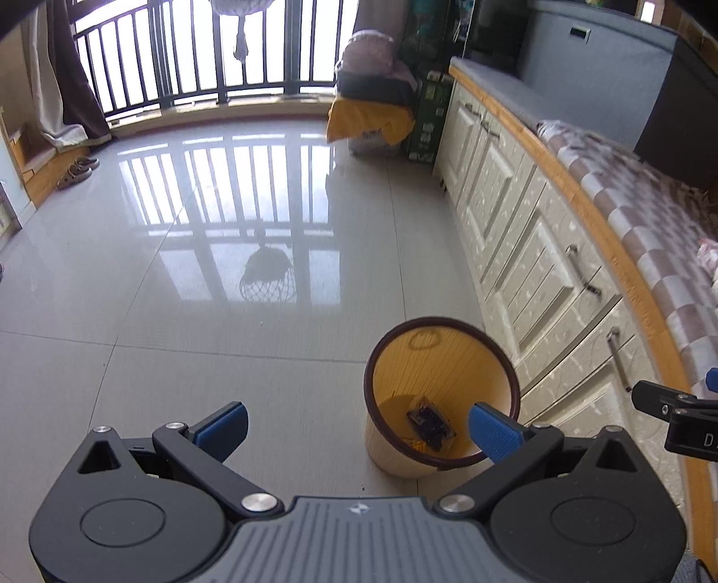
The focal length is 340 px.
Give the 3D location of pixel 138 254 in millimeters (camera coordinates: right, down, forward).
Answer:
(-743, -247, 942)

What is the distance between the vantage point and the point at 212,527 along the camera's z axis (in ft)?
0.165

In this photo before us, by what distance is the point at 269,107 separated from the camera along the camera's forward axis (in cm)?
158.0

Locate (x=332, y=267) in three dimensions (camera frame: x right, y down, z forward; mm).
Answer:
(-73, -172, 958)

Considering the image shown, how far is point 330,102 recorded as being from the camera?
1585 millimetres

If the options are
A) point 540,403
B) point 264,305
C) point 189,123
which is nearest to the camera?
point 540,403

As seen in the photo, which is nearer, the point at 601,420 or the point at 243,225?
the point at 601,420

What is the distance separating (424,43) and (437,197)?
2.697ft

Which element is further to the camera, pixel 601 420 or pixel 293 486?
pixel 293 486

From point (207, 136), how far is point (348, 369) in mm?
1562

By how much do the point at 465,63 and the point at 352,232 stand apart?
0.736 m

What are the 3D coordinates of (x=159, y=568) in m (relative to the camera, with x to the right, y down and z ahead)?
(-0.033, 0.040, 0.037)

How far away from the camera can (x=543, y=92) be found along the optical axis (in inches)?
28.40

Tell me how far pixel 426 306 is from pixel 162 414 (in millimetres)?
729

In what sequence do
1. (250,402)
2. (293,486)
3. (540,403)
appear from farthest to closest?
(250,402)
(293,486)
(540,403)

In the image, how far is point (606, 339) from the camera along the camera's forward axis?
1.260ft

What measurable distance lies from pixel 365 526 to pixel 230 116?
214.3 cm

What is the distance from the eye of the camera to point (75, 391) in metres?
0.650

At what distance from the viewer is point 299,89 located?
158.5 cm

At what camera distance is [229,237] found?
100.7 cm

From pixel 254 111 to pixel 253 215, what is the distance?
1.036 metres

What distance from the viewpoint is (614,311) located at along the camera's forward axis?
1.213 feet

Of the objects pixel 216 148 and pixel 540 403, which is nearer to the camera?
pixel 540 403
